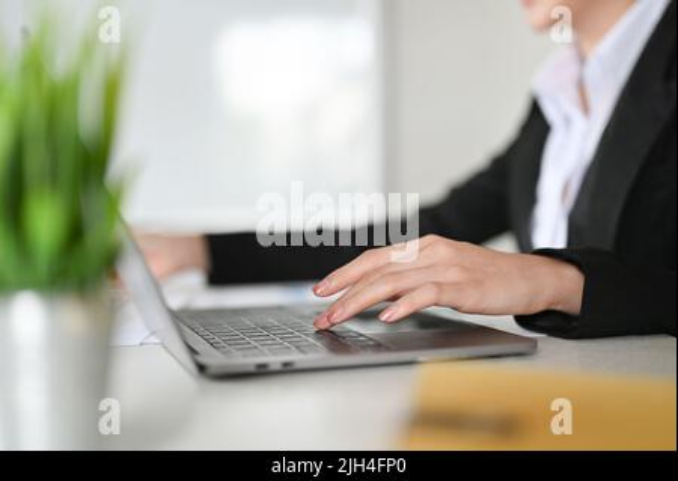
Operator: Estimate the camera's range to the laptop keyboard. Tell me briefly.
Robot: About 815 millimeters from the camera.
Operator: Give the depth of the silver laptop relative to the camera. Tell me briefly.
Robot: Estimated at 818 millimeters.
